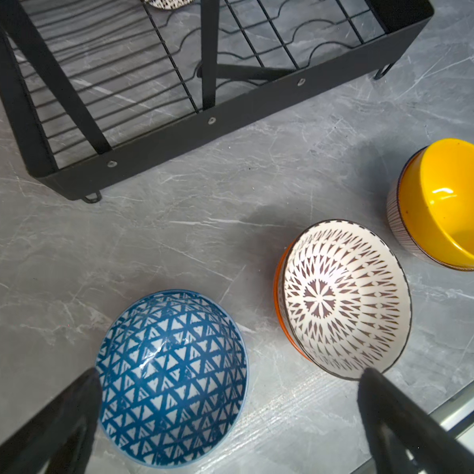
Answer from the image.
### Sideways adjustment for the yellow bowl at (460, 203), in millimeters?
Right 229mm

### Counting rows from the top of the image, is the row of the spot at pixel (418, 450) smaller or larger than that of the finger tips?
Larger

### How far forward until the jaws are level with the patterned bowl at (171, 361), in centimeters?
10.7cm

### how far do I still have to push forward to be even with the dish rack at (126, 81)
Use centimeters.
28.3cm

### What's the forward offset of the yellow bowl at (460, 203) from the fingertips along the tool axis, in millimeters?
187mm

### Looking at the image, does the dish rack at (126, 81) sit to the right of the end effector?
No

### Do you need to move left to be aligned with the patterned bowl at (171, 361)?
Yes

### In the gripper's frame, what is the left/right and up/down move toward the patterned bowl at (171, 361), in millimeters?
Left 57mm, down 123mm

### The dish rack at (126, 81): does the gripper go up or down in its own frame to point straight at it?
Up

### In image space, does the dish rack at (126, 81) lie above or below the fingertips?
Above

